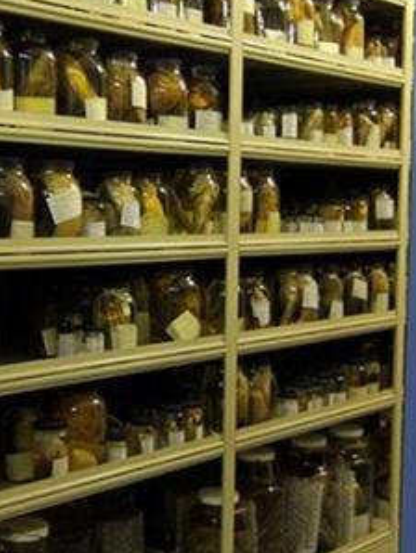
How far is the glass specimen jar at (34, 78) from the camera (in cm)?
194.0
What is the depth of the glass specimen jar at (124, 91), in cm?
212.1
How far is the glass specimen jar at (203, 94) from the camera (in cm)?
231.8
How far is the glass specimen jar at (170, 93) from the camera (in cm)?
223.4
